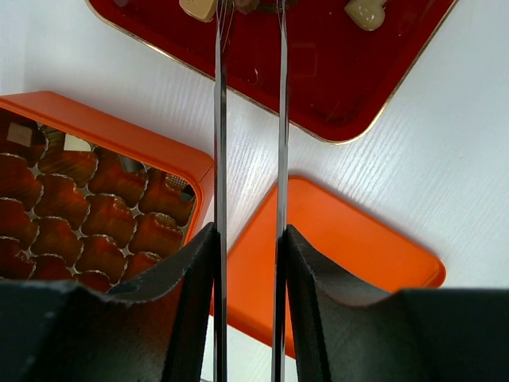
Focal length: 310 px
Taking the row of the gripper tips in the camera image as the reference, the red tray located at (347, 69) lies above it.
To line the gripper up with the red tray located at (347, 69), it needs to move 72 mm right.
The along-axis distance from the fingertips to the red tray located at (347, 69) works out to 142 mm.
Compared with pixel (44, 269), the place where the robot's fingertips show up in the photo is higher.
